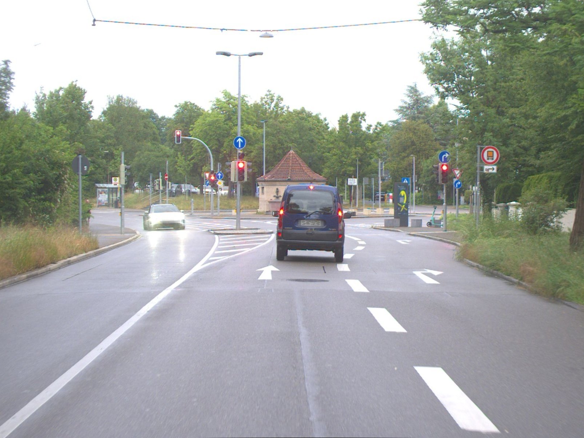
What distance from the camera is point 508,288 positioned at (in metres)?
21.4

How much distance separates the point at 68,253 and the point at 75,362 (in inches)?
710

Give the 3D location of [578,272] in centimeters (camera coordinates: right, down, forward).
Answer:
(455, 85, 1983)

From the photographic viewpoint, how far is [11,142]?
50.3 metres

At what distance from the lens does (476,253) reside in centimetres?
3001

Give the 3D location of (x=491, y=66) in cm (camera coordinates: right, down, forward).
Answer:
(859, -651, 5381)

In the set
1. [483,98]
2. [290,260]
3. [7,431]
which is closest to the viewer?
[7,431]

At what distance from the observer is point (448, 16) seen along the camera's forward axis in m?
24.0

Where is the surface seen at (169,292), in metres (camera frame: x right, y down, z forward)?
(-1.85, 1.10, 18.97)

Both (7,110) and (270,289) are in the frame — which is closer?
(270,289)

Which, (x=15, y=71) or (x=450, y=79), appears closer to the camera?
(x=15, y=71)

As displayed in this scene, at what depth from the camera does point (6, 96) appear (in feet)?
72.9

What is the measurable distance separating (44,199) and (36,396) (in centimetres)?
4358

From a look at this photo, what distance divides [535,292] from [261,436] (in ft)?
43.9

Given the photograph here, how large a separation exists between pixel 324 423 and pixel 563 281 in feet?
39.8

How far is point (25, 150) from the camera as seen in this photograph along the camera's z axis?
50379 mm

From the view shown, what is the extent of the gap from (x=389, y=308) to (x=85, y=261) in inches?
556

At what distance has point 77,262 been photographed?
29.5 meters

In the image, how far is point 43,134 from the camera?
170 ft

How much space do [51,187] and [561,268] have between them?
36.2 m

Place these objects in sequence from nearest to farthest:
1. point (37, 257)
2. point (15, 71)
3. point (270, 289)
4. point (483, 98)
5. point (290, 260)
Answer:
point (270, 289)
point (15, 71)
point (37, 257)
point (290, 260)
point (483, 98)

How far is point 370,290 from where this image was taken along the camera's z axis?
65.7ft
